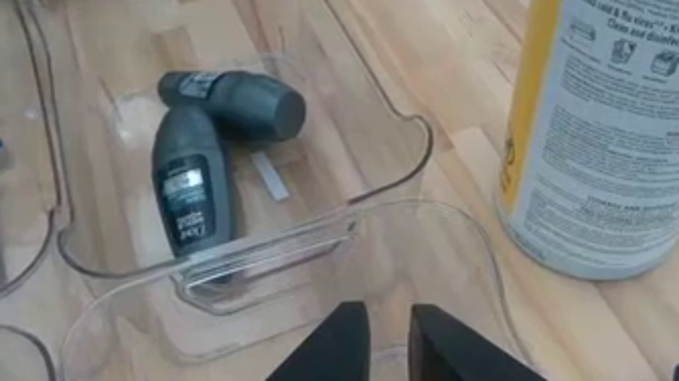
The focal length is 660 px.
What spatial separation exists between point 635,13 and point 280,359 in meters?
0.23

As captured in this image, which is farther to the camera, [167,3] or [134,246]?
[167,3]

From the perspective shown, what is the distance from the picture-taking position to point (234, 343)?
0.35 m

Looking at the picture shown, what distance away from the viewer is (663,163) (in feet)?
0.93

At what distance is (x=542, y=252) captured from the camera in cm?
36.1

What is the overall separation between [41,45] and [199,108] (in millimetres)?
201

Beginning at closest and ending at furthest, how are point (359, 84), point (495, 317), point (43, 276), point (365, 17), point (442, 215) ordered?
point (43, 276), point (495, 317), point (442, 215), point (359, 84), point (365, 17)

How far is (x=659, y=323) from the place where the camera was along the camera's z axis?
344 millimetres

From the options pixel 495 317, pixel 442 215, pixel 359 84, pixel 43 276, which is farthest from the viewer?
pixel 359 84

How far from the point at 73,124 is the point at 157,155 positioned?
11.3 cm

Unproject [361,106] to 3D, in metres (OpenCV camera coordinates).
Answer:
(0.015, -0.058, 0.462)

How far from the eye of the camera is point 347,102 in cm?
46.6

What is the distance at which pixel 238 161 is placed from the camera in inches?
17.10

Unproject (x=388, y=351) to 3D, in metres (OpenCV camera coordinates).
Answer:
(0.026, 0.085, 0.344)

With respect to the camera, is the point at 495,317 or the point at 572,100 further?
the point at 495,317

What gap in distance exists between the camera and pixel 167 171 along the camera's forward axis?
0.38 m

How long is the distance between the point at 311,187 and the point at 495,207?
11.5cm

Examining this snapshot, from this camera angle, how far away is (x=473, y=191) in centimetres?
40.9

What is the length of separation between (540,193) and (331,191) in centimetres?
13.5

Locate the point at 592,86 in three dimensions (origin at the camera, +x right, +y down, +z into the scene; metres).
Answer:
(0.103, -0.042, 0.269)

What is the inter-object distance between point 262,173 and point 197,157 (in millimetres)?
57

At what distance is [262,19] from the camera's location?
532 mm
